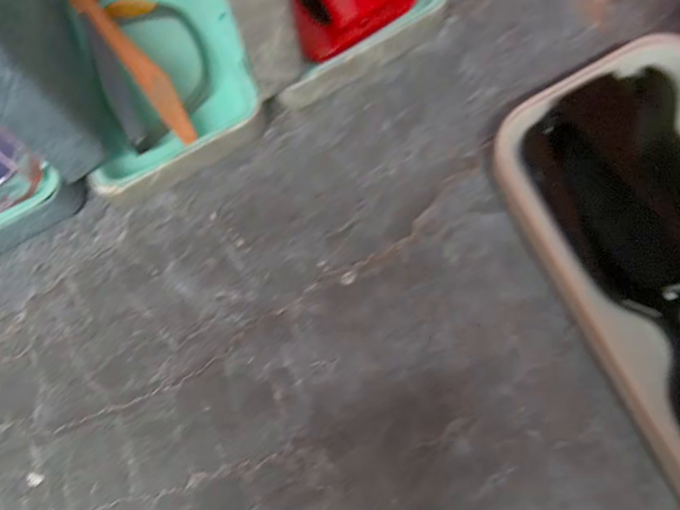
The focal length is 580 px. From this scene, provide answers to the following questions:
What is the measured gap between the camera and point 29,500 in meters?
0.19

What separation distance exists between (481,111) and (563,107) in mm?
32

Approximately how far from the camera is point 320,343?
0.20 metres

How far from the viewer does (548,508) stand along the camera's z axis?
0.18m

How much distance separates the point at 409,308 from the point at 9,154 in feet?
0.49

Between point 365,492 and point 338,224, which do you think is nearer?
point 365,492

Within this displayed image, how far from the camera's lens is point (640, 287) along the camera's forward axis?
187 mm

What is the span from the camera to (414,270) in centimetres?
20.2

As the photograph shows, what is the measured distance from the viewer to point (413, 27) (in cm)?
21.3

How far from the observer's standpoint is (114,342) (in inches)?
8.00

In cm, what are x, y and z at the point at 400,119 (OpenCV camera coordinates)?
(2.0, -4.4, 22.0)

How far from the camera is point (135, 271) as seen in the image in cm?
21.0

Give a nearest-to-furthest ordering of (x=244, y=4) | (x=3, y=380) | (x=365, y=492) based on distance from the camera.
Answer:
(x=244, y=4) → (x=365, y=492) → (x=3, y=380)

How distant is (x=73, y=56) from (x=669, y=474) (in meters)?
0.22

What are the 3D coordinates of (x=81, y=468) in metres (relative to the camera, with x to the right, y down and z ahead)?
(-0.091, 0.070, 0.190)

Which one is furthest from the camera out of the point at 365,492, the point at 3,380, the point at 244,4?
the point at 3,380

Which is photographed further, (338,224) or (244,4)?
(338,224)

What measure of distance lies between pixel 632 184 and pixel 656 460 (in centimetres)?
7.7

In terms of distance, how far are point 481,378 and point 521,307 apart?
0.03 meters

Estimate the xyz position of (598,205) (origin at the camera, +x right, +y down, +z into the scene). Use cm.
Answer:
(7.8, -1.2, 19.0)

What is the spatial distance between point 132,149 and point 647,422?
0.18 m

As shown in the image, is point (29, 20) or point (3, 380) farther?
point (3, 380)

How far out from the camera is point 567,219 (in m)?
0.19
